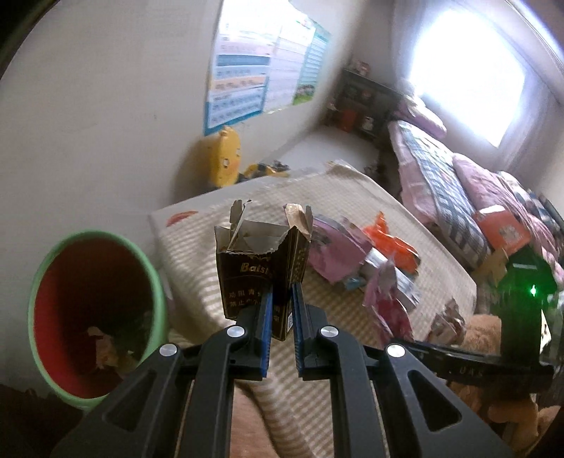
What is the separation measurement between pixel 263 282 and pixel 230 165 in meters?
0.693

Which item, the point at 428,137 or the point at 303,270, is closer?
the point at 303,270

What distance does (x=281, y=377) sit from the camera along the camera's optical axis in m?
0.207

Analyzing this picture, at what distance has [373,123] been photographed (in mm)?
2042

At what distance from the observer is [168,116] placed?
17.35 inches

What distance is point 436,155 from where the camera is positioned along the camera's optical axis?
1035 mm

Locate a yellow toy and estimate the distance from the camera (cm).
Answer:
[225, 155], 66.7 cm

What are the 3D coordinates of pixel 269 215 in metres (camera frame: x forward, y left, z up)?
(0.370, 0.023, 0.037)

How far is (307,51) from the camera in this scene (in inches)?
34.49

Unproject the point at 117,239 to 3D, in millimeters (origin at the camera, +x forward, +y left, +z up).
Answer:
(235, 227, -2)

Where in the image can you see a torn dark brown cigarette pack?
[261,260]

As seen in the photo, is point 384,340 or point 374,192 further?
point 374,192

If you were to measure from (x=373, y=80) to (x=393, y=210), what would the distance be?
2335 millimetres

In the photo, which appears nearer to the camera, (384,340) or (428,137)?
(384,340)

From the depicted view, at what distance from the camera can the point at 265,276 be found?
11.8 centimetres

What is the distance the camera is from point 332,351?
0.226ft

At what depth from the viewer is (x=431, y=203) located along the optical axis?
20.80 inches

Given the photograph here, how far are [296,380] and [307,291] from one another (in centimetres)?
12.3

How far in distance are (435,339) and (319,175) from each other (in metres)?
0.419
